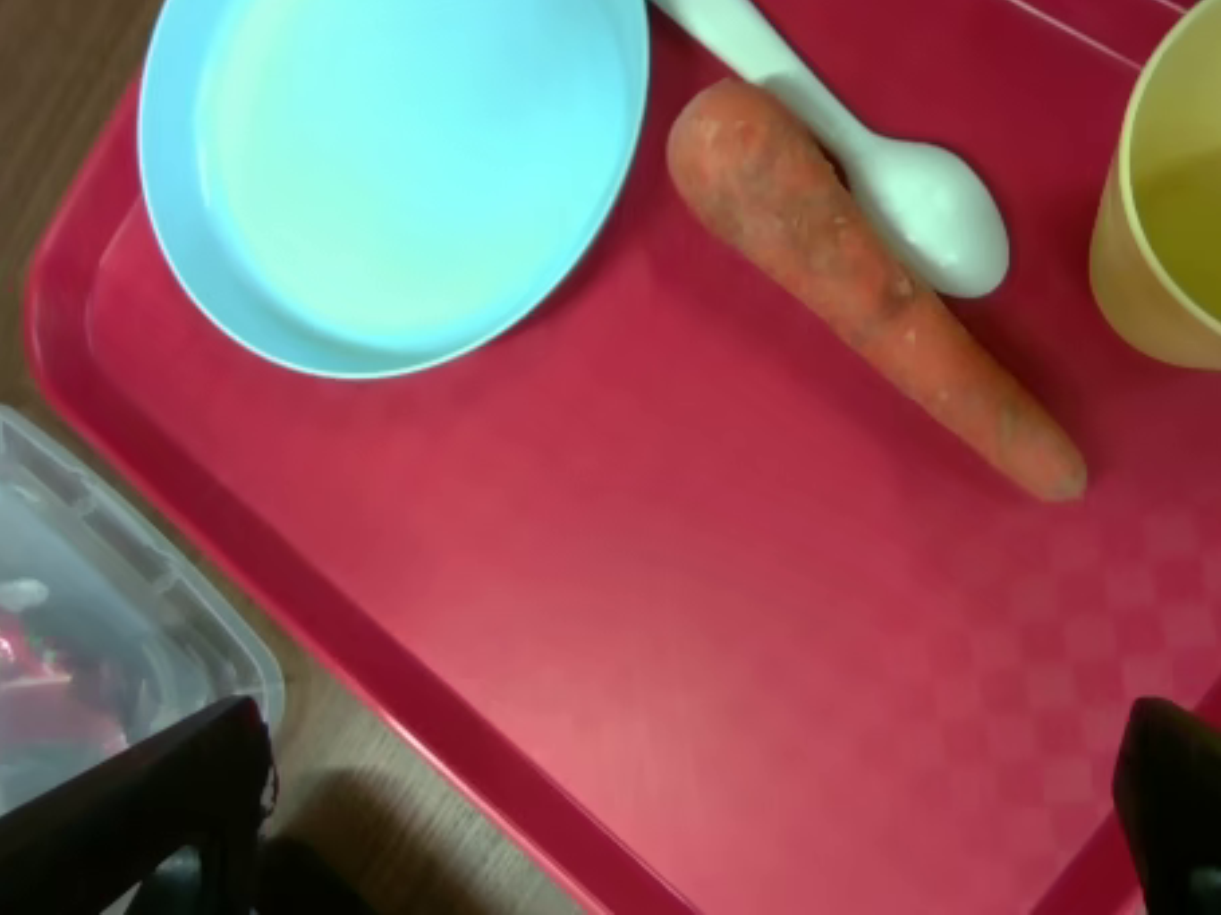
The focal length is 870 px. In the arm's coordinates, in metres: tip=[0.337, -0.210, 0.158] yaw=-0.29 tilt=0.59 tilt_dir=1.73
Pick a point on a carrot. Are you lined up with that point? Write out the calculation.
Carrot: pixel (763, 191)
Where the gripper would land: (852, 589)
Error right in the picture ≈ -0.019 m
Error up in the picture ≈ 0.106 m
Picture right, in the arm's axes = (cos(yaw), sin(yaw)) = (cos(-0.29), sin(-0.29)) = (0.958, -0.286)
Picture up, in the arm's axes = (-sin(yaw), cos(yaw)) = (0.286, 0.958)
Move = error right × picture right + error up × picture up = -0.019 × (0.958, -0.286) + 0.106 × (0.286, 0.958) = (0.012, 0.107) m
Target = tip + move = (0.337, -0.210) + (0.012, 0.107) = (0.349, -0.103) m
Distance to move = √(0.012² + 0.107²) = 0.108 m
Lined up (within 0.02 m)? 0.108 ≥ 0.02, so no
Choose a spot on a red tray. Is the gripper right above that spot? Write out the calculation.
Red tray: pixel (758, 656)
Where the gripper would land: (852, 589)
Error right in the picture ≈ -0.028 m
Error up in the picture ≈ -0.021 m
Picture right, in the arm's axes = (cos(yaw), sin(yaw)) = (cos(-0.29), sin(-0.29)) = (0.958, -0.286)
Picture up, in the arm's axes = (-sin(yaw), cos(yaw)) = (0.286, 0.958)
Move = error right × picture right + error up × picture up = -0.028 × (0.958, -0.286) + (-0.021) × (0.286, 0.958) = (-0.033, -0.012) m
Target = tip + move = (0.337, -0.210) + (-0.033, -0.012) = (0.304, -0.222) m
Distance to move = √((-0.033)² + (-0.012)²) = 0.035 m
Lined up (within 0.02 m)? 0.035 ≥ 0.02, so no
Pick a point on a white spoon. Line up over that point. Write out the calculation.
White spoon: pixel (924, 199)
Where the gripper would land: (852, 589)
Error right in the picture ≈ 0.021 m
Error up in the picture ≈ 0.108 m
Picture right, in the arm's axes = (cos(yaw), sin(yaw)) = (cos(-0.29), sin(-0.29)) = (0.958, -0.286)
Picture up, in the arm's axes = (-sin(yaw), cos(yaw)) = (0.286, 0.958)
Move = error right × picture right + error up × picture up = 0.021 × (0.958, -0.286) + 0.108 × (0.286, 0.958) = (0.051, 0.097) m
Target = tip + move = (0.337, -0.210) + (0.051, 0.097) = (0.388, -0.113) m
Distance to move = √(0.051² + 0.097²) = 0.110 m
Lined up already (within 0.02 m)? 0.110 ≥ 0.02, so no
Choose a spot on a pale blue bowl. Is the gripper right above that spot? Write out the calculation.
Pale blue bowl: pixel (393, 95)
Where the gripper would land: (852, 589)
Error right in the picture ≈ -0.154 m
Error up in the picture ≈ 0.162 m
Picture right, in the arm's axes = (cos(yaw), sin(yaw)) = (cos(-0.29), sin(-0.29)) = (0.958, -0.286)
Picture up, in the arm's axes = (-sin(yaw), cos(yaw)) = (0.286, 0.958)
Move = error right × picture right + error up × picture up = -0.154 × (0.958, -0.286) + 0.162 × (0.286, 0.958) = (-0.101, 0.199) m
Target = tip + move = (0.337, -0.210) + (-0.101, 0.199) = (0.236, -0.011) m
Distance to move = √((-0.101)² + 0.199²) = 0.223 m
Lined up (within 0.02 m)? 0.223 ≥ 0.02, so no
